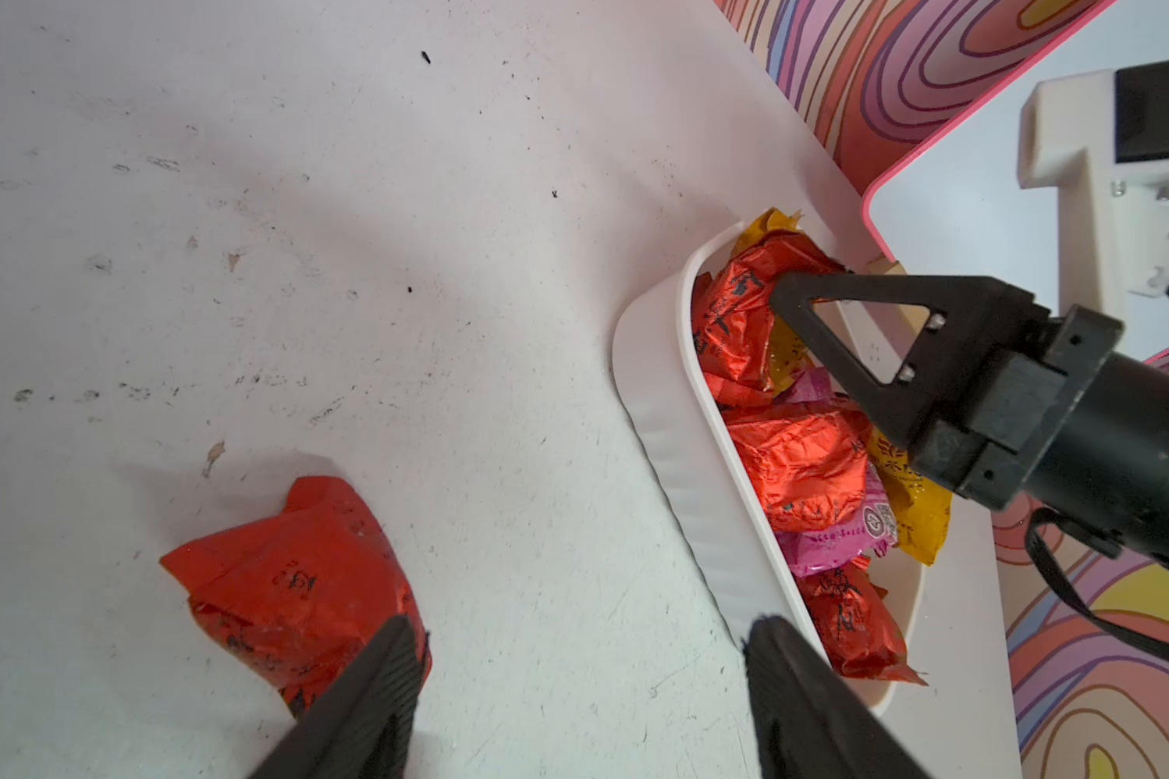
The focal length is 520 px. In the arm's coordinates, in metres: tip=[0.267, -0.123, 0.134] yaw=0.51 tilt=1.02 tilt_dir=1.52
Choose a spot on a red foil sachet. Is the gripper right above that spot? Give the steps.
Red foil sachet: at (801, 446)
Where the gripper would land: (398, 608)
Gap right in the image ≈ 0.191 m
Gap up in the image ≈ 0.061 m
Image right, in the arm's axes = (cos(yaw), sin(yaw)) = (cos(0.51), sin(0.51)) = (0.873, 0.488)
Image up, in the arm's axes = (-sin(yaw), cos(yaw)) = (-0.488, 0.873)
Move = gap right × image right + gap up × image up = 0.191 × (0.873, 0.488) + 0.061 × (-0.488, 0.873) = (0.137, 0.146) m
Goal = tip + move = (0.267, -0.123) + (0.137, 0.146) = (0.404, 0.023) m
Distance to move = √(0.137² + 0.146²) = 0.200 m
Lined up (within 0.02 m)? 0.200 ≥ 0.02, so no
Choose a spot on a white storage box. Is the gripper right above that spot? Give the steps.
White storage box: at (655, 365)
Where the gripper would land: (398, 608)
Gap right in the image ≈ 0.120 m
Gap up in the image ≈ 0.096 m
Image right, in the arm's axes = (cos(yaw), sin(yaw)) = (cos(0.51), sin(0.51)) = (0.873, 0.488)
Image up, in the arm's axes = (-sin(yaw), cos(yaw)) = (-0.488, 0.873)
Move = gap right × image right + gap up × image up = 0.120 × (0.873, 0.488) + 0.096 × (-0.488, 0.873) = (0.058, 0.142) m
Goal = tip + move = (0.267, -0.123) + (0.058, 0.142) = (0.325, 0.019) m
Distance to move = √(0.058² + 0.142²) = 0.153 m
Lined up (within 0.02 m)? 0.153 ≥ 0.02, so no
